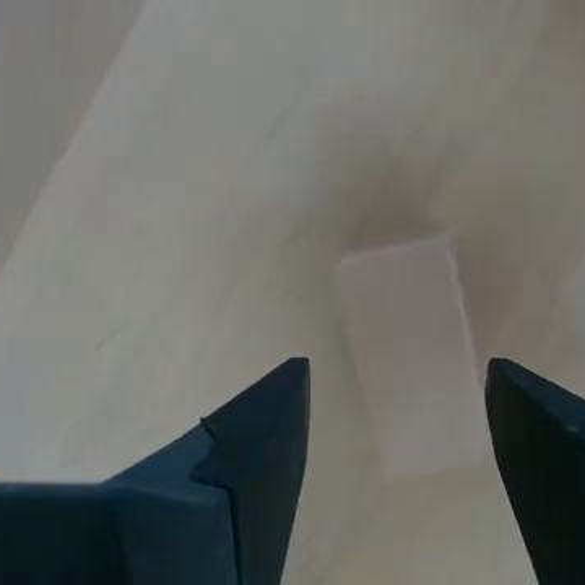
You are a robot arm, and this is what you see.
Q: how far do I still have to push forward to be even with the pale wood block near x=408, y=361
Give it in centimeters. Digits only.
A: 3.4
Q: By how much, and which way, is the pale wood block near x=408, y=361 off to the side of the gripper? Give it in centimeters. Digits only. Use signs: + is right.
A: +0.7
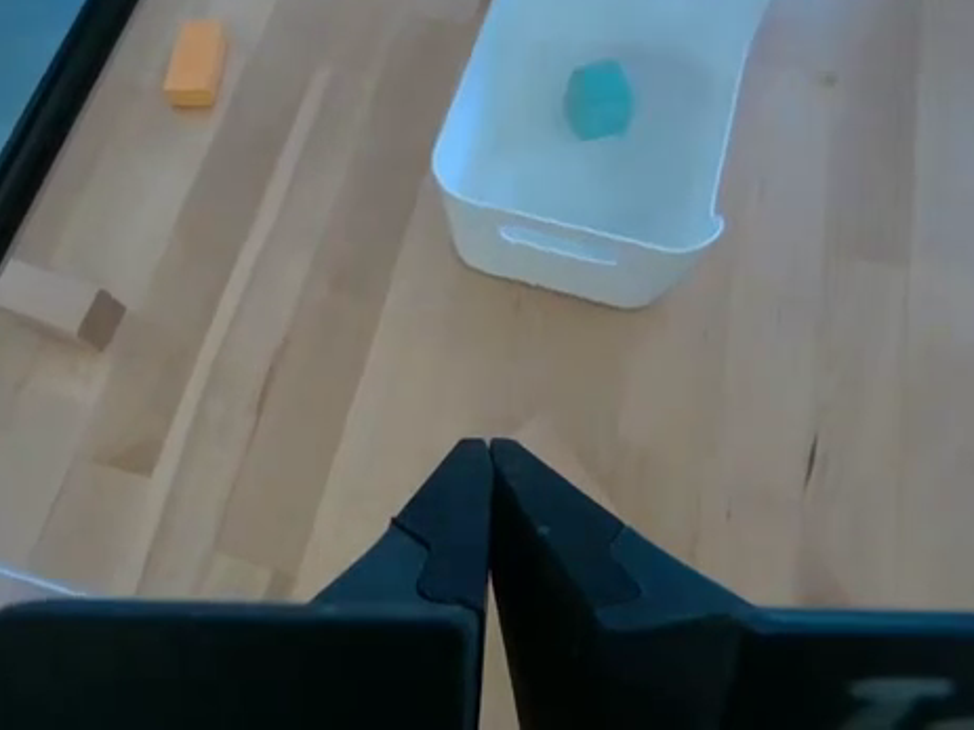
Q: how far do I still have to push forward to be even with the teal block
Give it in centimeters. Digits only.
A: 33.2
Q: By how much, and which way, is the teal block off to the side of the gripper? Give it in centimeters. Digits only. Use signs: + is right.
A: +9.2
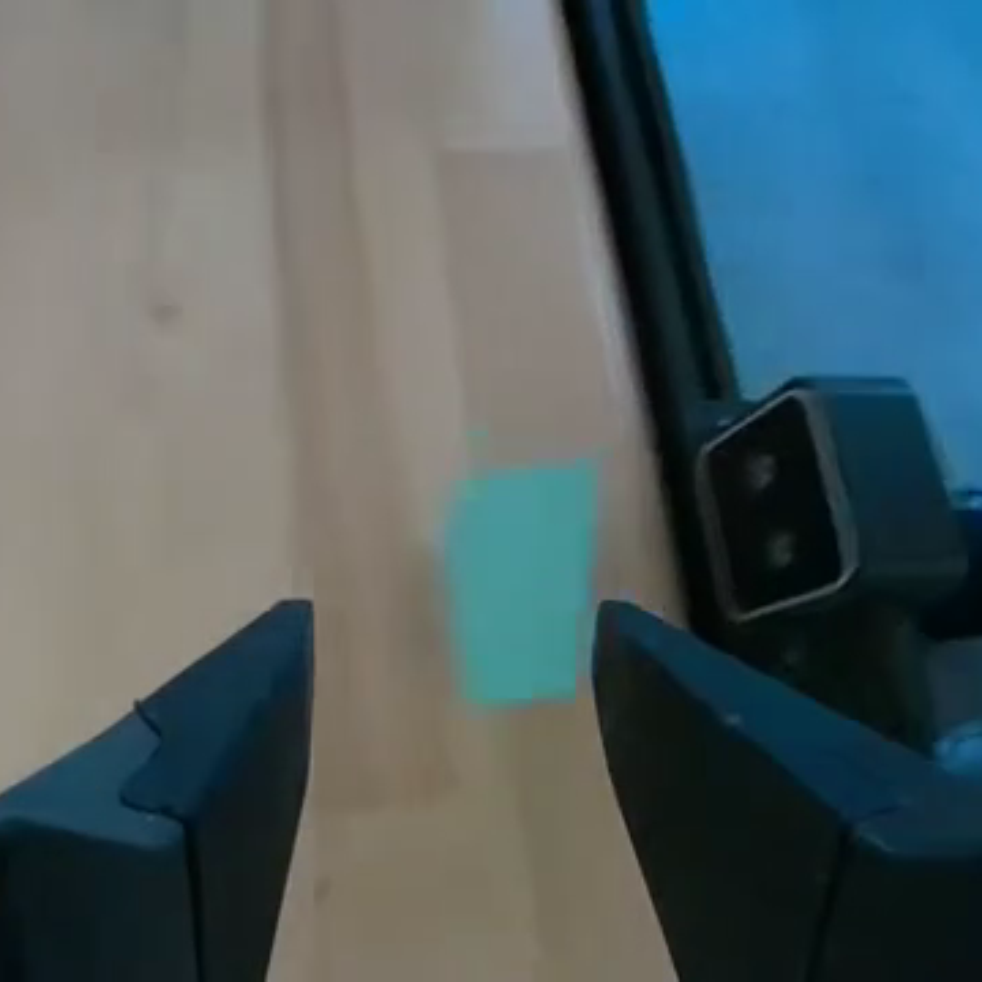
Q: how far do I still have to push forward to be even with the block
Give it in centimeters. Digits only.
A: 12.4
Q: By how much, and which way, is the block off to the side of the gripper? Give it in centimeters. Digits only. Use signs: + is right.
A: +3.3
